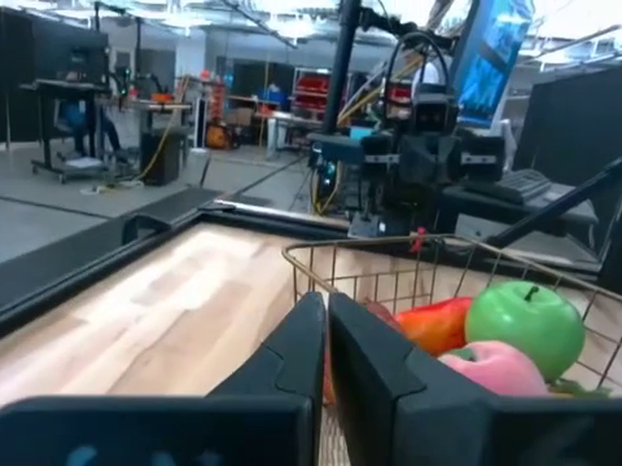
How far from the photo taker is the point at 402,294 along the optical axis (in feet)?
1.525

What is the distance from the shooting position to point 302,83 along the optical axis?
13.853ft

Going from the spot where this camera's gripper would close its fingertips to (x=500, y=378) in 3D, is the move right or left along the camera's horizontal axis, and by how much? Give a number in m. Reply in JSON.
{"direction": "right", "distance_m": 0.102}

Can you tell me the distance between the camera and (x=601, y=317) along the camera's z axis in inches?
18.76

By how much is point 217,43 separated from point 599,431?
464.4cm

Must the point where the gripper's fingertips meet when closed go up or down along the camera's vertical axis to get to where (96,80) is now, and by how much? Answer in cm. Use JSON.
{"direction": "up", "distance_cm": 139.2}

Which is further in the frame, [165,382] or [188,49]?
[188,49]

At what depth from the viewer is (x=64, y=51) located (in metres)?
3.661

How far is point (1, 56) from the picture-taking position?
3.500 meters

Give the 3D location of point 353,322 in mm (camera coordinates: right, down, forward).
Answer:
(8, 18, 85)

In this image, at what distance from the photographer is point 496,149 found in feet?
1.884

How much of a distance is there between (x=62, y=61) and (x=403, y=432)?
14.985 ft

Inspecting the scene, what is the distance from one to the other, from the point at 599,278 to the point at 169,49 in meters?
4.328

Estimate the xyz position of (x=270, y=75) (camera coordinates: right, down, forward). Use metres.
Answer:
(-0.424, -1.610, 4.286)

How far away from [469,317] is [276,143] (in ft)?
13.615

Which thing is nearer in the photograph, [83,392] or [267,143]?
[83,392]

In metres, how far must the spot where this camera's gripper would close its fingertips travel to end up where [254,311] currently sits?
0.306

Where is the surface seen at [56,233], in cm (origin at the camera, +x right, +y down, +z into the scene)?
(-140.8, 0.4, 223.3)

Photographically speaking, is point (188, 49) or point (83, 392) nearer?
point (83, 392)

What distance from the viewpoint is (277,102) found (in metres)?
4.379

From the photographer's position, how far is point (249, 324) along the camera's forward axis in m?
0.386

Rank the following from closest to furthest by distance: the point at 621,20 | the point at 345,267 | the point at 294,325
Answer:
the point at 294,325 < the point at 345,267 < the point at 621,20

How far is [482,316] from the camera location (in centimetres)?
31.4

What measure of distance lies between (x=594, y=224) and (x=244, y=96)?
386.5 cm

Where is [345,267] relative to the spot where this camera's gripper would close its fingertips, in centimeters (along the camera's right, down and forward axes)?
(3.7, 2.2, 40.3)

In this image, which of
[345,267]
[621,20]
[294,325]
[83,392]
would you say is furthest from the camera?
[621,20]

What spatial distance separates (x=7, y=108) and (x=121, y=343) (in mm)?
4339
